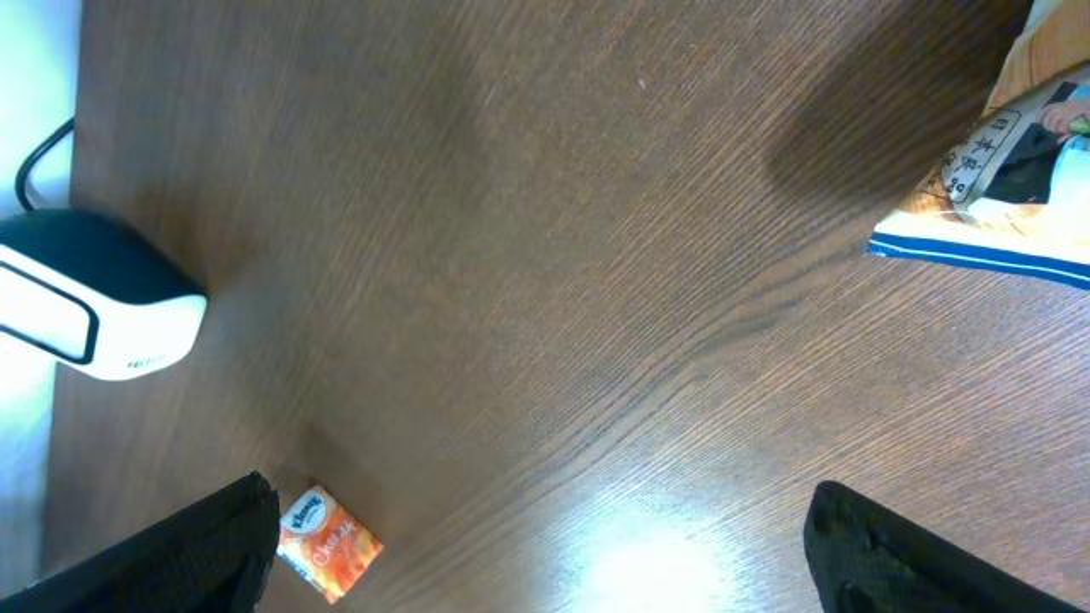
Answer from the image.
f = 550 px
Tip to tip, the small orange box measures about 75 millimeters.
